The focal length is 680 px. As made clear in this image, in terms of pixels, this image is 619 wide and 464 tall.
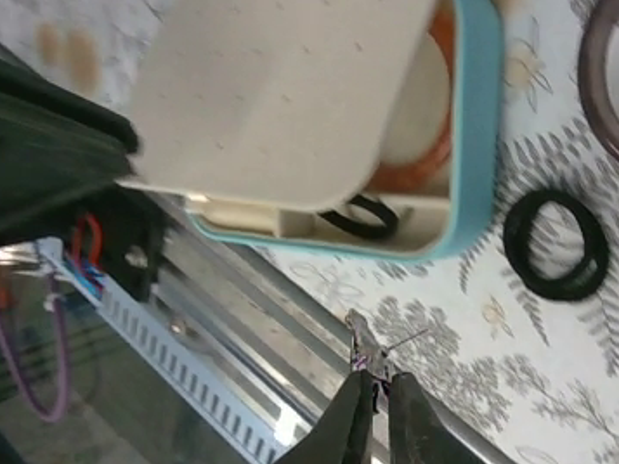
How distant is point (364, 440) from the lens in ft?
0.327

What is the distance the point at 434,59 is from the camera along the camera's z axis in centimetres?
26.3

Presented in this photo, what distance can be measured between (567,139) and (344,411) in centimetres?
17.7

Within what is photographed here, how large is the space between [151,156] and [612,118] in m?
0.181

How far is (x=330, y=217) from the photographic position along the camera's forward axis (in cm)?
29.3

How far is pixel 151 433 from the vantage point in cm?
50.8

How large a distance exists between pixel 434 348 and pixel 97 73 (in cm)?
27.9

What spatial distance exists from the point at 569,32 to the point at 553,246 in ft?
0.261

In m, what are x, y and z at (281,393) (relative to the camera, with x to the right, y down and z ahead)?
(-0.016, 0.095, 0.393)

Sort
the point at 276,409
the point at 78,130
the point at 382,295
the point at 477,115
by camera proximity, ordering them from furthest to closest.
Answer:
the point at 276,409 > the point at 382,295 > the point at 477,115 > the point at 78,130

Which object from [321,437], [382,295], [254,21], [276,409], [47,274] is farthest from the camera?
[47,274]

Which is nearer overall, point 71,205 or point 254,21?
point 254,21

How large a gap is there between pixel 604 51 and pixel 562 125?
0.102 feet

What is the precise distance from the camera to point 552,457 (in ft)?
0.913

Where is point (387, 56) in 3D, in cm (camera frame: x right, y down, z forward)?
(2.6, -5.8, 22.8)

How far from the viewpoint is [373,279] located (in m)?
0.328

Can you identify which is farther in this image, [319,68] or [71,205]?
[71,205]

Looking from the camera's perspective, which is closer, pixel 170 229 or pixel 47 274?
pixel 170 229

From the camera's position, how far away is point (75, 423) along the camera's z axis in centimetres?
59.5

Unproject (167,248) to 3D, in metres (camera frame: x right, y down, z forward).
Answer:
(-0.088, 0.011, 0.439)

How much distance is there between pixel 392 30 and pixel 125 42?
9.36 inches

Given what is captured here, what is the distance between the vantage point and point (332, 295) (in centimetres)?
34.9

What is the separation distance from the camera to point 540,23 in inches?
9.72
